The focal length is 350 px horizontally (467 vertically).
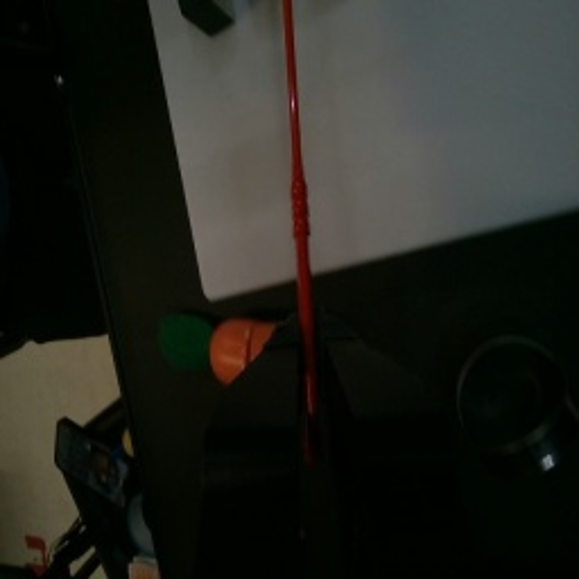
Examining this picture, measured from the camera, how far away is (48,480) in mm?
1596

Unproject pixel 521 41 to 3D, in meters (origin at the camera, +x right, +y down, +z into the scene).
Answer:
(0.122, -0.099, 0.186)

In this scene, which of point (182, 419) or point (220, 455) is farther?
point (182, 419)

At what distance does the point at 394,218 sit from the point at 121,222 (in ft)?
0.724

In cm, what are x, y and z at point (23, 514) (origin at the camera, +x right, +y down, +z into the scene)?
(-129.8, 81.4, 169.8)

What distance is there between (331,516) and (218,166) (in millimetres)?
213

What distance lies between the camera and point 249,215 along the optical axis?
253 millimetres

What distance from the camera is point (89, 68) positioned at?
0.935 ft

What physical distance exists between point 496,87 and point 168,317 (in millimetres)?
250

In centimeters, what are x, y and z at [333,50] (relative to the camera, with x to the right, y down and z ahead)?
(2.6, -11.2, 21.9)

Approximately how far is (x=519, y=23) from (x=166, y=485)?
0.360 m

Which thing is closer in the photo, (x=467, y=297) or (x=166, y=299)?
(x=467, y=297)

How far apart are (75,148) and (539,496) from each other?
0.394 metres

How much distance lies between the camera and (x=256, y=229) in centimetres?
25.3

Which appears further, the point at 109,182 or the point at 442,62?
the point at 109,182

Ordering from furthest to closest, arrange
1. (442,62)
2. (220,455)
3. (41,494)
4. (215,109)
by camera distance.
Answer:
(41,494) → (215,109) → (442,62) → (220,455)

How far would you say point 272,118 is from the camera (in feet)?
0.781

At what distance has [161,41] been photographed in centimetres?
25.9

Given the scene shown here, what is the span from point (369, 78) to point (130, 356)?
257mm

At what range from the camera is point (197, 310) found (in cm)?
28.0

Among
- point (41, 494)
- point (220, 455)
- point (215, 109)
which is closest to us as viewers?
point (220, 455)

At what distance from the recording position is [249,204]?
0.252 m

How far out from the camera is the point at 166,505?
32.3 cm
